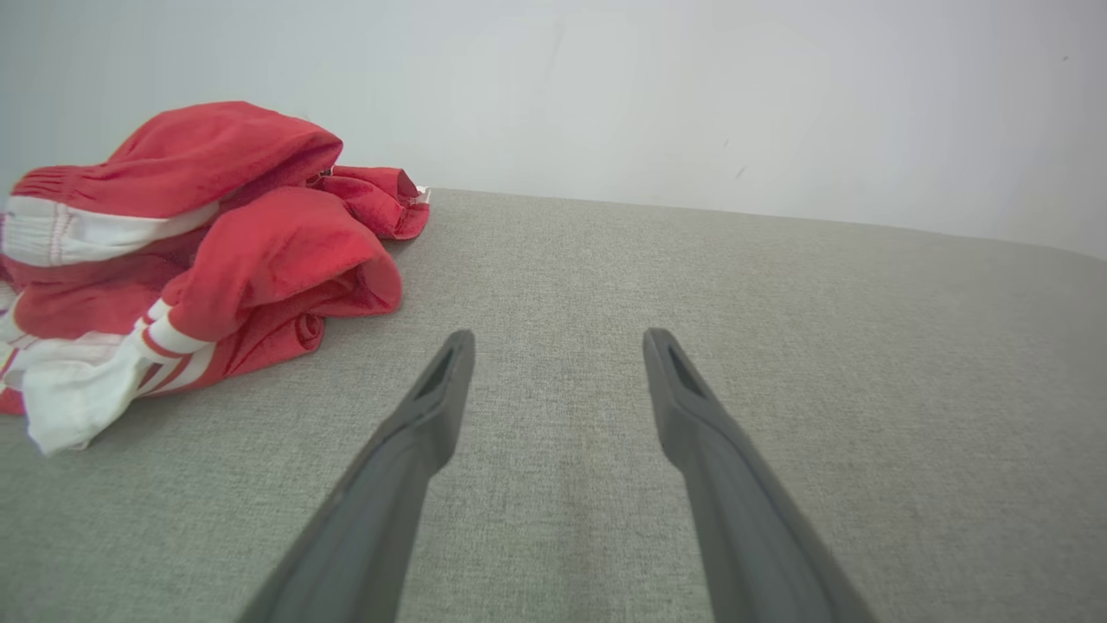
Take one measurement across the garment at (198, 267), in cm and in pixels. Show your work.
Actual size ≈ 12.4 cm
Endpoints: (140, 128), (243, 373)
Size in pixels = sqrt((243 - 140)^2 + (373 - 128)^2) = 266 px
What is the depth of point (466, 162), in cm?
59.6
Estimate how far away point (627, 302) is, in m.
0.275
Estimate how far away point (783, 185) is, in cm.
61.3
